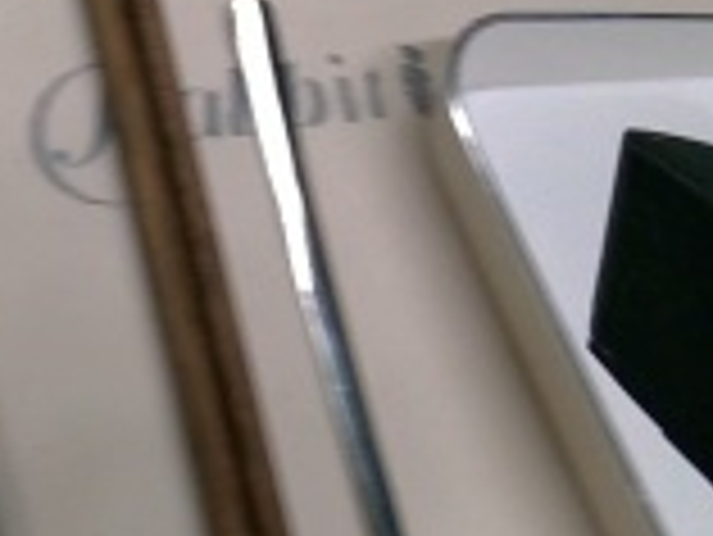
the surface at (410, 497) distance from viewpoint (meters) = 0.181
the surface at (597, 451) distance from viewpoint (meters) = 0.201
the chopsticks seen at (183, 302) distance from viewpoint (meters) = 0.167
